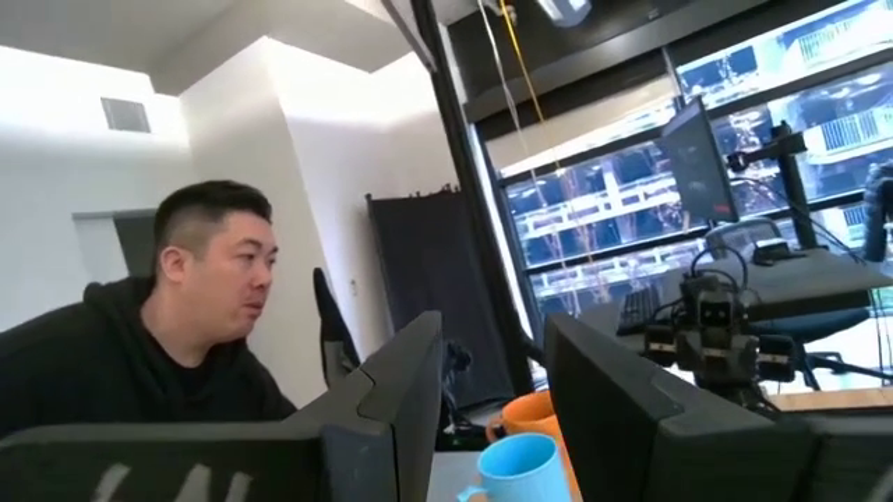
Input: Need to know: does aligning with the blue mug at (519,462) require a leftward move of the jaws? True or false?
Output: False
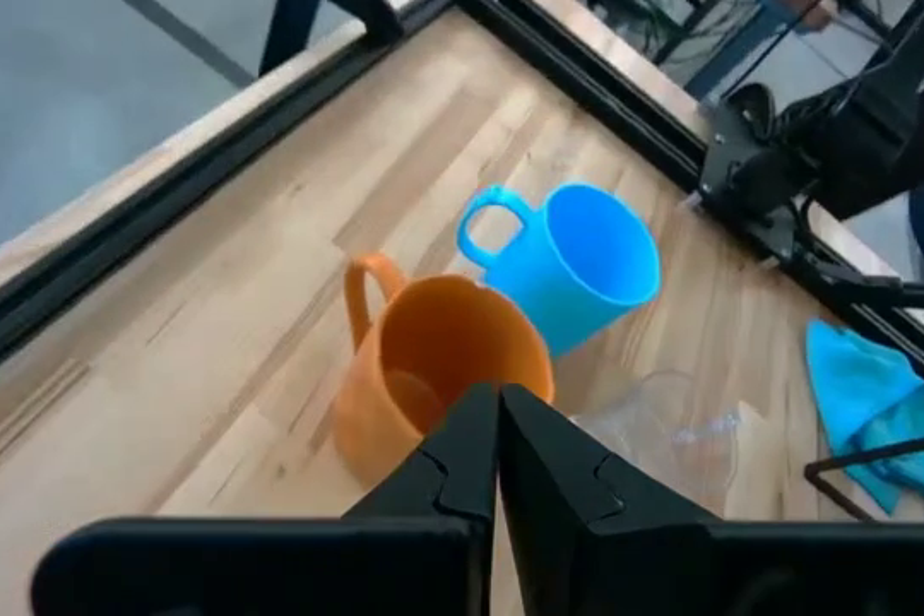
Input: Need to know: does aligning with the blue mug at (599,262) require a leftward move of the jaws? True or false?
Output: False
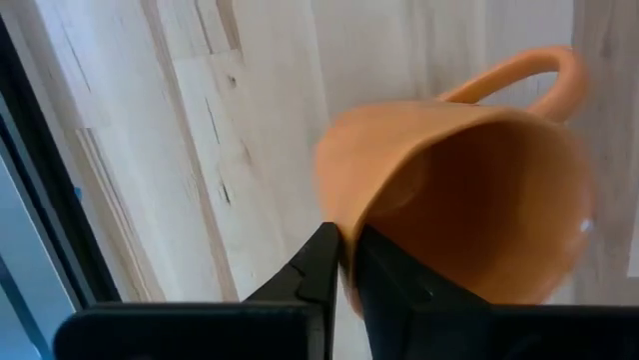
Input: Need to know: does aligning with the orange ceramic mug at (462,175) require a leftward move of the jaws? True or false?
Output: False
